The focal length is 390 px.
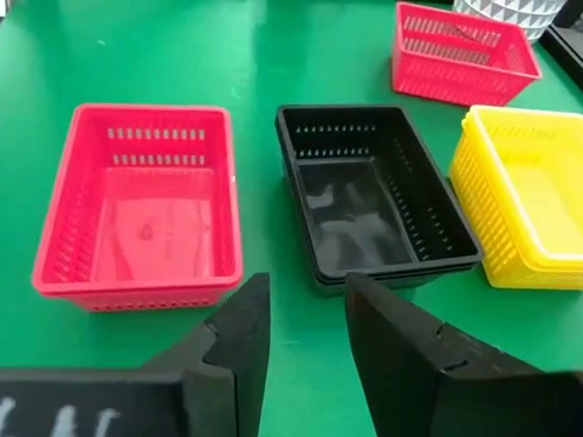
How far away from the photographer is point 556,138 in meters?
0.364

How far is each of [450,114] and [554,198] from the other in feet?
0.463

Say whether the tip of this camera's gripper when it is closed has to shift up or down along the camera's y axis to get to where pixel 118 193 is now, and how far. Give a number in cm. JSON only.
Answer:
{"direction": "up", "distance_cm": 3.9}

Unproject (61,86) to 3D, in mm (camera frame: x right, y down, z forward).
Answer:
(-230, -132, 378)

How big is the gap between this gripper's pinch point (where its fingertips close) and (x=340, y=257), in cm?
20.3

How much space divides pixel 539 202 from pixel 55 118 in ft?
1.472

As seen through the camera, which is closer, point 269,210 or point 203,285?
point 203,285

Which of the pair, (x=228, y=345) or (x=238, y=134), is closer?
(x=228, y=345)

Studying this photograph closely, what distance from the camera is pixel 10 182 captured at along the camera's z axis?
0.303m

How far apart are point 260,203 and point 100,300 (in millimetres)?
150

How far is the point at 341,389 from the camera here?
255 millimetres

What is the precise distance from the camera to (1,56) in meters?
0.391

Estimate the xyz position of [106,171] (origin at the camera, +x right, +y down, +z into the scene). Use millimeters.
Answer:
(-152, -38, 314)

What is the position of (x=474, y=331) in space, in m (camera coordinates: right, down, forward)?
(0.133, 0.083, 0.293)

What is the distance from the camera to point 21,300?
0.251 metres

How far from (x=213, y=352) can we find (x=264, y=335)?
0.024 metres

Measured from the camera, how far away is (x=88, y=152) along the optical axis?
0.282m

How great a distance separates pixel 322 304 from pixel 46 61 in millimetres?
377

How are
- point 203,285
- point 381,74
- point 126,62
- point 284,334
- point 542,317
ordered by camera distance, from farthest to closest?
point 381,74 > point 126,62 > point 542,317 > point 284,334 > point 203,285

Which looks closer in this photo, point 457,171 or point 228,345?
point 228,345

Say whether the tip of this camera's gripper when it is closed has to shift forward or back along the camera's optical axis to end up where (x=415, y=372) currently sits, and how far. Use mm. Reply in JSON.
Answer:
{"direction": "back", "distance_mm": 43}

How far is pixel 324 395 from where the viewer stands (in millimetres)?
250

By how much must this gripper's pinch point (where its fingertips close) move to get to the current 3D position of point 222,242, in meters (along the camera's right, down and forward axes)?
(-0.051, -0.003, 0.157)

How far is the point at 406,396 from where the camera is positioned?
0.070 m

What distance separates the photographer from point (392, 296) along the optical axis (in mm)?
89

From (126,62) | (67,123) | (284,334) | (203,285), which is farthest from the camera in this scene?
(126,62)

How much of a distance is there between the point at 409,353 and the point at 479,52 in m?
0.538
